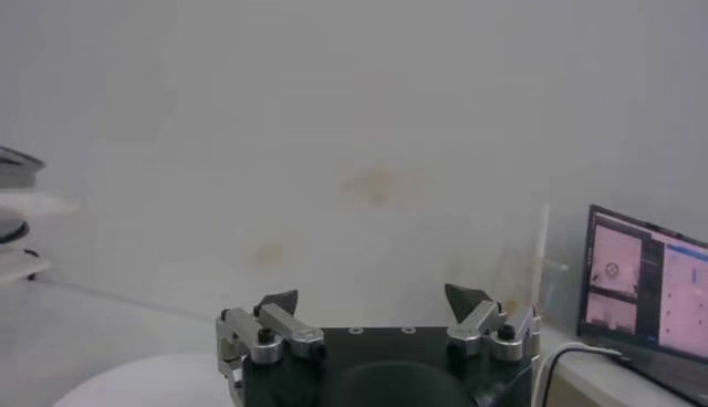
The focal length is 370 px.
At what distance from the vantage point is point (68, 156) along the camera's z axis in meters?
0.61

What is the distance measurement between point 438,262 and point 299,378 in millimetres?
620

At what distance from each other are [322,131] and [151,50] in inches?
12.54

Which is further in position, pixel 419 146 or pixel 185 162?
pixel 419 146

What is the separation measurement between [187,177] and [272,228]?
0.17 meters

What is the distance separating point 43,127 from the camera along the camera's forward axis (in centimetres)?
60.4

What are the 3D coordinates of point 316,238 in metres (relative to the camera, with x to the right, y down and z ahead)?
(-0.074, 0.052, 0.678)

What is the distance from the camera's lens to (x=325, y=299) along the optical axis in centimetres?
69.1

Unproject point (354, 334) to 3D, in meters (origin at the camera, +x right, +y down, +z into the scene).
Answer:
(-0.001, 0.056, 0.163)

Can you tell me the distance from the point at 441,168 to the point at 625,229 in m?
0.39

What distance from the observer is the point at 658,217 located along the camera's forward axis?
0.81 metres

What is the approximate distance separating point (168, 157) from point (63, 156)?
17.3 centimetres

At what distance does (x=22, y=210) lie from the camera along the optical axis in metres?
0.30

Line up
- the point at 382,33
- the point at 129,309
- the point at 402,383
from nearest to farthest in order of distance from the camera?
the point at 402,383, the point at 129,309, the point at 382,33

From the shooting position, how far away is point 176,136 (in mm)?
625

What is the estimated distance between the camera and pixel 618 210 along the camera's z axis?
79.5cm

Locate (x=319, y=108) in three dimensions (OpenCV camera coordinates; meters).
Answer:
(-0.068, -0.182, 0.656)

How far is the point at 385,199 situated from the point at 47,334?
54.1cm

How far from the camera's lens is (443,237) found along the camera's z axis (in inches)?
28.45

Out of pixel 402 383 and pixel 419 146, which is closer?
pixel 402 383

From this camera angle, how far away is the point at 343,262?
69.1 cm

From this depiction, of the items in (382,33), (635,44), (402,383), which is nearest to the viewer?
(402,383)

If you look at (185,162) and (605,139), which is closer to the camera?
(185,162)
